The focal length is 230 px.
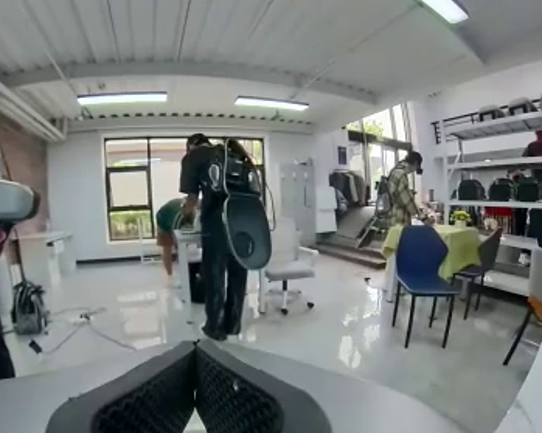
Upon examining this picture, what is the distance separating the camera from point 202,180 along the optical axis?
4.602 ft

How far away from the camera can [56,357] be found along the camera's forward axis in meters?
0.99

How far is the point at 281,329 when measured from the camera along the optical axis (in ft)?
5.95

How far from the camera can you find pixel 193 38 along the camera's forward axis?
2.12 metres

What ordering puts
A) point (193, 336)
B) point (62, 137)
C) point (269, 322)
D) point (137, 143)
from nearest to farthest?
point (193, 336) < point (269, 322) < point (62, 137) < point (137, 143)

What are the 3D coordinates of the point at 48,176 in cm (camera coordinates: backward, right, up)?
(-308.1, -403.1, 85.8)

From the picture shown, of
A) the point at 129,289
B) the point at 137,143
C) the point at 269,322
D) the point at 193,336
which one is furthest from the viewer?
the point at 137,143

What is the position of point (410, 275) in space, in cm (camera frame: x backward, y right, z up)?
(-179.1, 110.3, -43.1)

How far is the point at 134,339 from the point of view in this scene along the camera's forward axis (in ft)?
4.72

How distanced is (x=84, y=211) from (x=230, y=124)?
3.38 m

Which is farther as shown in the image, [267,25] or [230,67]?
[230,67]

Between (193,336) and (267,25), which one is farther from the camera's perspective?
(267,25)

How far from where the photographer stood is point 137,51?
2084mm

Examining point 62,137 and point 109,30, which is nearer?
point 109,30

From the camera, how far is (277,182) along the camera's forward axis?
5.02 metres

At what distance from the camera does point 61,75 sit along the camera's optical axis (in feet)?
5.55

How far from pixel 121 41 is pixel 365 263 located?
14.376ft

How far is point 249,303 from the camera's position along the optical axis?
2299 millimetres

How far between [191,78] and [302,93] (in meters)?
1.91

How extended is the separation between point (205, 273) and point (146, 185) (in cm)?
349.8

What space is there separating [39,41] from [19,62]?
0.62 meters

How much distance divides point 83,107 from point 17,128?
1.15 metres

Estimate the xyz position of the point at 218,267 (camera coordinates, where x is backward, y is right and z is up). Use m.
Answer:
(-1.500, -0.336, -0.339)
